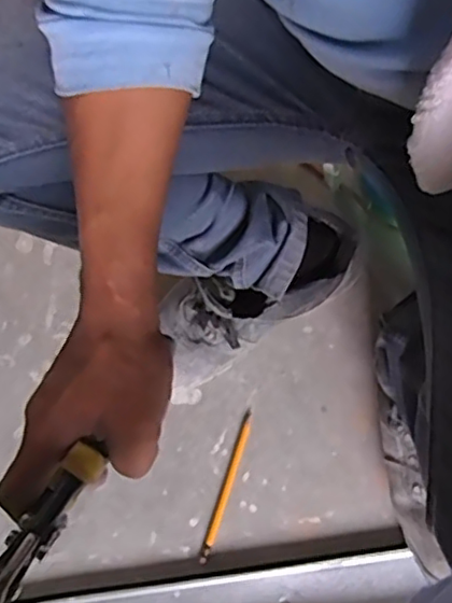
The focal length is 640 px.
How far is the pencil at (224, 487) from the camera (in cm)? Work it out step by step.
Edges: (250, 410), (202, 562)
Actual span across the view ≈ 17.5 cm
Apparent span = √((250 - 202)² + (562 - 410)²) = 159 px
Depth = focal length · actual span / apparent span = 640 · 17.5 / 159 = 70.4 cm
